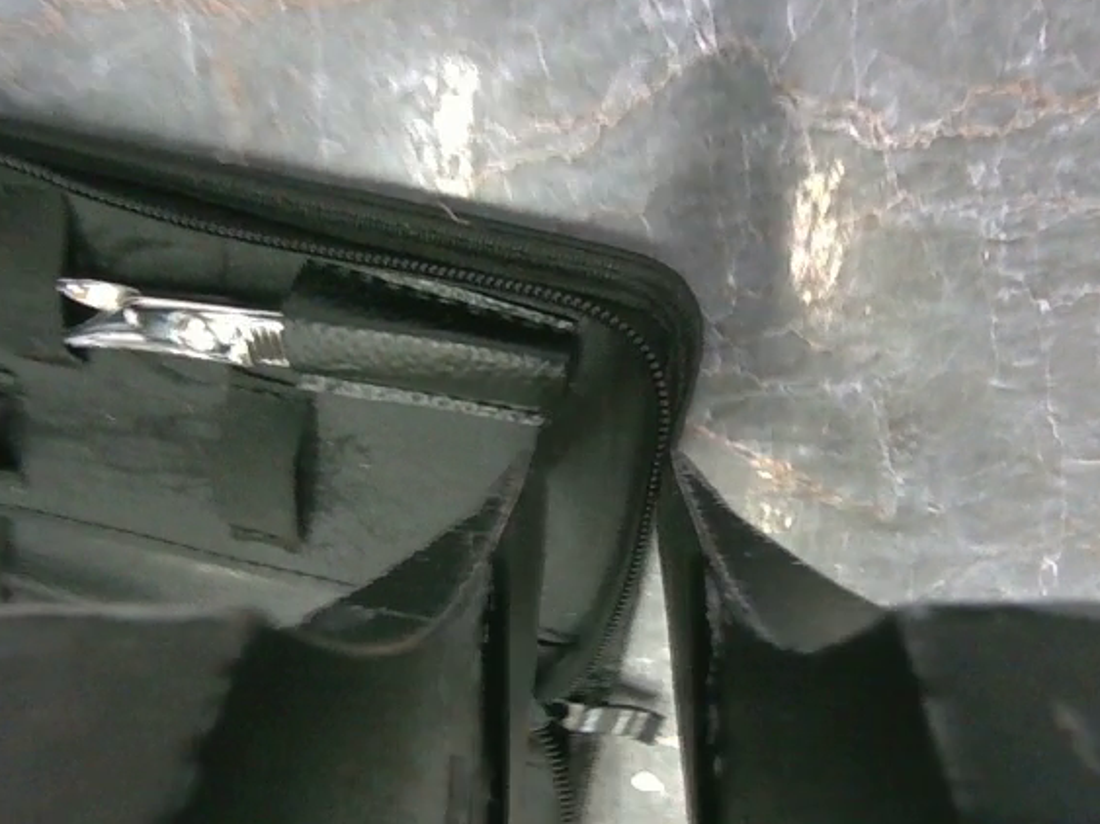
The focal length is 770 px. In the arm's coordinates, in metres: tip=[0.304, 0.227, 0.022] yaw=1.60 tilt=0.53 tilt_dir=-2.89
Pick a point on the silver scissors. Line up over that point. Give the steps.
Silver scissors: at (131, 321)
Going straight down, the gripper lands at: (603, 463)
Error right in the image ≈ -0.090 m
Error up in the image ≈ 0.029 m
Image right, in the arm's axes = (cos(yaw), sin(yaw)) = (cos(1.60), sin(1.60)) = (-0.029, 1.000)
Image up, in the arm's axes = (-sin(yaw), cos(yaw)) = (-1.000, -0.029)
Move = error right × image right + error up × image up = -0.090 × (-0.029, 1.000) + 0.029 × (-1.000, -0.029) = (-0.026, -0.091) m
Goal = tip + move = (0.304, 0.227) + (-0.026, -0.091) = (0.278, 0.136) m
Distance to move = √((-0.026)² + (-0.091)²) = 0.095 m
Already lined up (within 0.02 m)? 0.095 ≥ 0.02, so no
